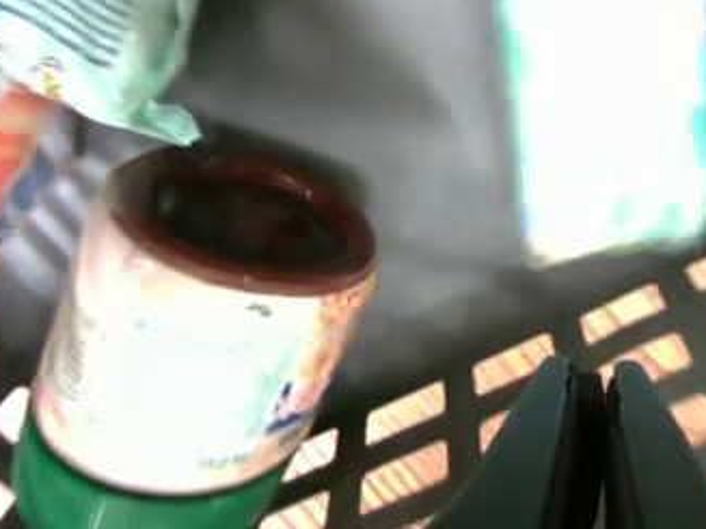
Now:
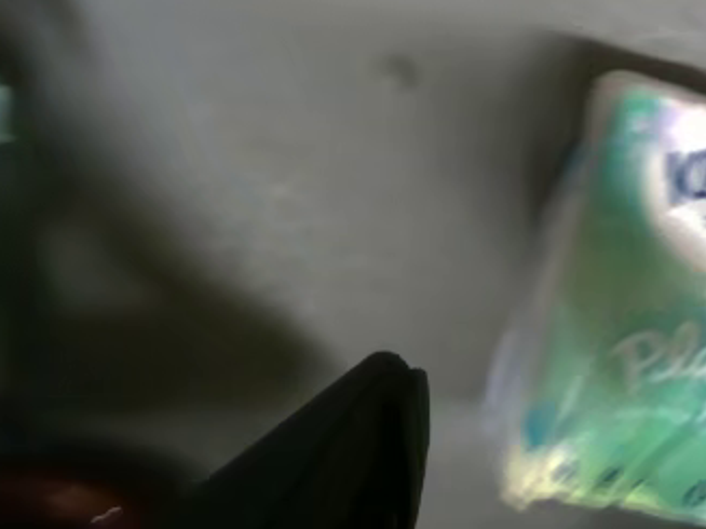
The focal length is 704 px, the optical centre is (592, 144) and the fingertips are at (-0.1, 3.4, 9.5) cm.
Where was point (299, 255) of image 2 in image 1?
[431, 34]
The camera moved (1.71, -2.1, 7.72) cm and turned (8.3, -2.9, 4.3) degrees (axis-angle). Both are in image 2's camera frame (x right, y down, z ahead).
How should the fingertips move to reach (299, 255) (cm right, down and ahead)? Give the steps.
Match in image 1: (431, 34)
Lens distortion: small
Without the rotation = (431, 34) rotated by (-8.3, 2.9, -4.3) degrees = (466, 148)
Shift in x = 466 - 299 = 167 px
Pixels from centre = 466 - 592 = -126 px
Depth = (focal length * move right - pixels from centre * move ahead) / shift = (704 * 1.71 - (-126) * 7.72) / 167 = (1203.84 - (-972.72)) / 167 = 2176.56 / 167 = 13.0 cm
Right of the camera = (x - centre x) * depth / focal length = (299 - 592) * 13.0 / 704 = -5.4 cm
Down from the camera = (y - centre y) * depth / focal length = (255 - 144) * 13.0 / 704 = 2.0 cm
Offset = (right, down, depth) - fingertips = (-5.4, 2.0, 13.0) - (-0.1, 3.4, 9.5) = (-5.3, -1.4, 3.5) cm
Between the fingers? no
